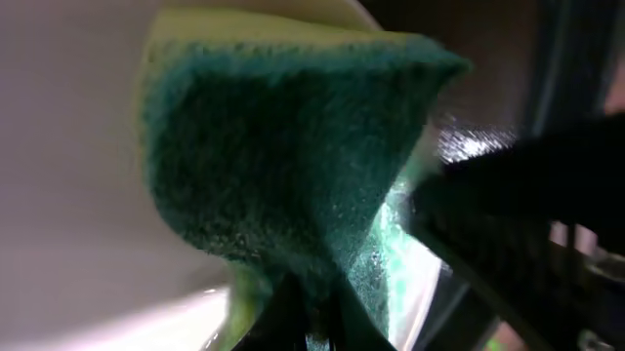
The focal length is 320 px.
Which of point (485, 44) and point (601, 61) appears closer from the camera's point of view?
point (485, 44)

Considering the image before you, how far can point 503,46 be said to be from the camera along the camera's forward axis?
12.9 centimetres

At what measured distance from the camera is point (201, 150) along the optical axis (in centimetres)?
8.0

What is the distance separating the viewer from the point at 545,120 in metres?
0.15

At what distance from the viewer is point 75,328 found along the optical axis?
7.9cm

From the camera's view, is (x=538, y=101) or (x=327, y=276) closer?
(x=327, y=276)

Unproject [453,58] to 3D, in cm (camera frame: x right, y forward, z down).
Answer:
(5.0, 11.4, -4.3)

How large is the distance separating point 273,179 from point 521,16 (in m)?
0.12

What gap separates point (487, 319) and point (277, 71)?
0.541ft

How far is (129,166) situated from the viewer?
7.4 cm

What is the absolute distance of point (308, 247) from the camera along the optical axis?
0.10 meters

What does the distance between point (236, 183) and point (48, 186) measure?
0.132 ft

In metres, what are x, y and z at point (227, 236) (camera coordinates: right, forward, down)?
(-0.025, 0.090, 0.017)

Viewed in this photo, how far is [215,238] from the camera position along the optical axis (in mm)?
89

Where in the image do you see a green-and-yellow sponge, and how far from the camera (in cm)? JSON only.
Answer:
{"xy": [294, 157], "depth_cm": 8.9}

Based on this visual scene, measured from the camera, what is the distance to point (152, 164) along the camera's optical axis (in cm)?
7.5

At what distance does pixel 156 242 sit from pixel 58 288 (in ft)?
0.07

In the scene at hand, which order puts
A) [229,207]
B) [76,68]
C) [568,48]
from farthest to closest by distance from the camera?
[568,48]
[229,207]
[76,68]
